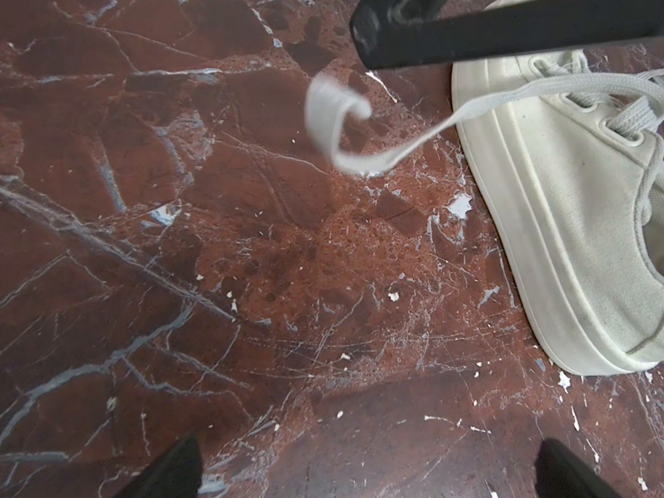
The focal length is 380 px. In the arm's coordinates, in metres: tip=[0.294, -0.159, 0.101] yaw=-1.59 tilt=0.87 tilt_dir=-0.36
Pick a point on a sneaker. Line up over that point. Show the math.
Sneaker: at (627, 298)
Spot straight below the gripper: (288, 430)
Gap right in the picture ~ 0.160 m
Gap up in the picture ~ 0.058 m
Picture right, in the arm's axes = (cos(yaw), sin(yaw)) = (cos(-1.59), sin(-1.59)) = (-0.019, -1.000)
Picture up, in the arm's axes = (-sin(yaw), cos(yaw)) = (1.000, -0.019)
Move = gap right * picture right + gap up * picture up = 0.160 * (-0.019, -1.000) + 0.058 * (1.000, -0.019) = (0.055, -0.161) m
Goal = tip + move = (0.294, -0.159) + (0.055, -0.161) = (0.349, -0.320) m
Distance to move = sqrt(0.055**2 + (-0.161)**2) = 0.170 m
Lined up to begin with (within 0.02 m)? 0.170 >= 0.02, so no
